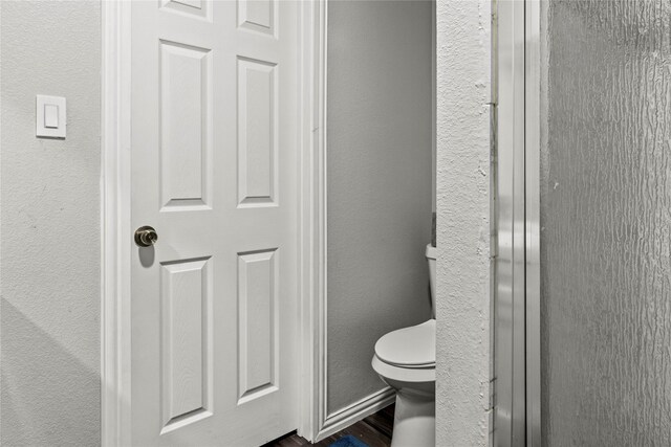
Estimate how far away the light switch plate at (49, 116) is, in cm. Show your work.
Endpoints: (51, 95), (51, 138)
Real size ≈ 11.3 cm
Size in pixels = 138 - 95 = 43 px
Focal length ≈ 440 px
Distance from the camera = focal length × real size / size in pixels = 440 × 11.3 / 43 = 115.6 cm
